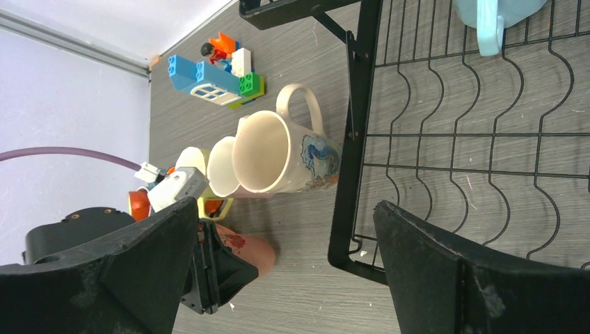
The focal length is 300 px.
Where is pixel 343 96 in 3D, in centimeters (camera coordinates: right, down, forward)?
(7.5, -10.8, 43.6)

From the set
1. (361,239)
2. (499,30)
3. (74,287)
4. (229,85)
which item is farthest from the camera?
(229,85)

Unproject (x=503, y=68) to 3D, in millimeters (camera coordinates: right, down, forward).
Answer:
(224, -108, 314)

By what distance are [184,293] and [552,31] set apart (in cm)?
45.2

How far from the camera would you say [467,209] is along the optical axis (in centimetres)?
31.7

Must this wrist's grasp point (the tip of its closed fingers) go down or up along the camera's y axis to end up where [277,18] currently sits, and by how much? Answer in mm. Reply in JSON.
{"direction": "up", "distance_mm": 116}

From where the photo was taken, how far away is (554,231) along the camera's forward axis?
0.274 metres

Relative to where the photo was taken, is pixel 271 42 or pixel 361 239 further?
pixel 271 42

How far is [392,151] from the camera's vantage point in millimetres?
381

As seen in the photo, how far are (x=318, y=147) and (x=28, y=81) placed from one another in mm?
730

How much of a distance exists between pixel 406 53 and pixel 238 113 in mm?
318

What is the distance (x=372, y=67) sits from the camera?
377mm

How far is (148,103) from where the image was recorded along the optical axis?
84.2cm

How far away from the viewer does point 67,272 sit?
0.062m

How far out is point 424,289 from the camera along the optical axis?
0.310ft

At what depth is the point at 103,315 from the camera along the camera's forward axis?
74 mm

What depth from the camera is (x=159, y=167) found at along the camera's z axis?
0.749 metres

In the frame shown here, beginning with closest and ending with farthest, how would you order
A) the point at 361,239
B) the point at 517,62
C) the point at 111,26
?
the point at 517,62 < the point at 361,239 < the point at 111,26

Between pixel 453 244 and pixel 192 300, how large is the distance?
0.301m

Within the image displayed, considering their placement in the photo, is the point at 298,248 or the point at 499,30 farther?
the point at 298,248

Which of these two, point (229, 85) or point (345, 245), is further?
point (229, 85)

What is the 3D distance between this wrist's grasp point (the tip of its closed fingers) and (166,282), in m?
0.062

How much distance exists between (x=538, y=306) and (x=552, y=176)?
0.932 ft

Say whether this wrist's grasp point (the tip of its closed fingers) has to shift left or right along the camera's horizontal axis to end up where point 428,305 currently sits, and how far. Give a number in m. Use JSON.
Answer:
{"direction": "right", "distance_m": 0.045}

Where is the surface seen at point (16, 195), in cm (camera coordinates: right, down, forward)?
(-58.3, 5.3, 63.1)

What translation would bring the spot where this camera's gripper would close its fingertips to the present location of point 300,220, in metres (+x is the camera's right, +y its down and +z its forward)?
(0.018, 0.058, 0.311)

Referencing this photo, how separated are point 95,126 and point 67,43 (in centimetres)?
20.8
